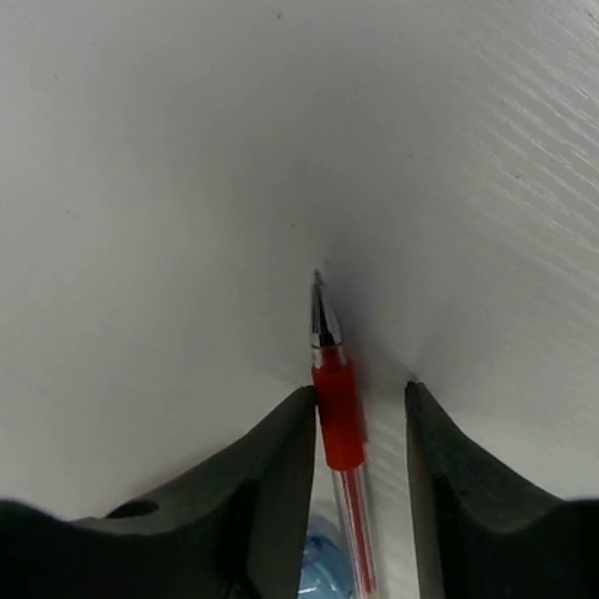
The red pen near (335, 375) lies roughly 0.9 centimeters from the fingertips.
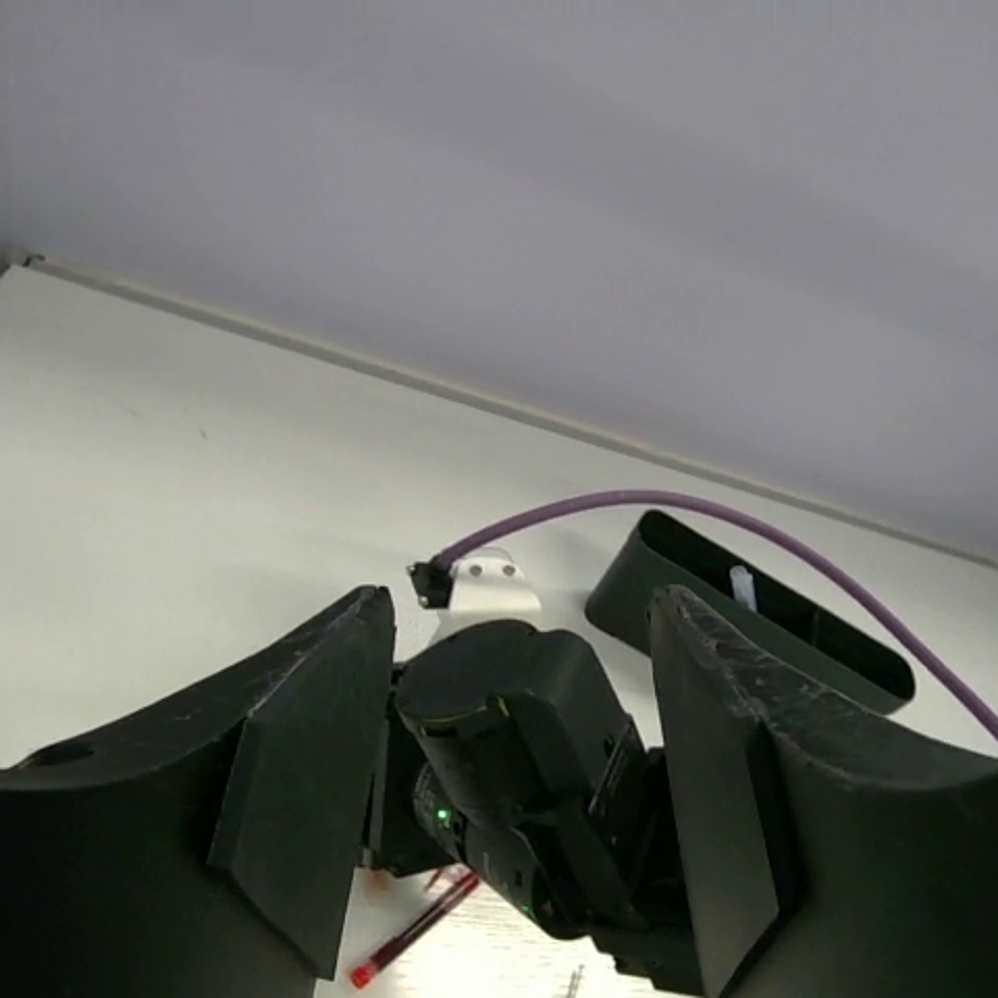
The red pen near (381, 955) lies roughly 35.3 centimeters from the fingertips.
